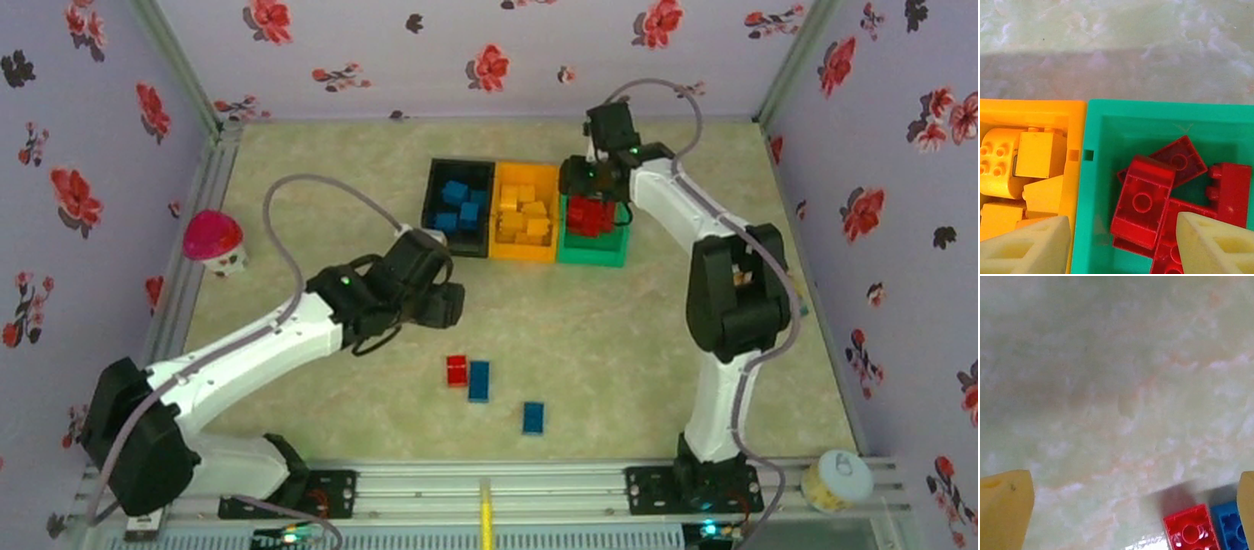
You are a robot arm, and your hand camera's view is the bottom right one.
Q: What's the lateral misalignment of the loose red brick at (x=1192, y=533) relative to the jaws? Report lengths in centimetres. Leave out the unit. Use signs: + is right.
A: 4.0
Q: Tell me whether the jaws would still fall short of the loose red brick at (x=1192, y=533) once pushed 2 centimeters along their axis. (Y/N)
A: Y.
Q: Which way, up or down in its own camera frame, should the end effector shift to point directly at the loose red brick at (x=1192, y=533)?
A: down
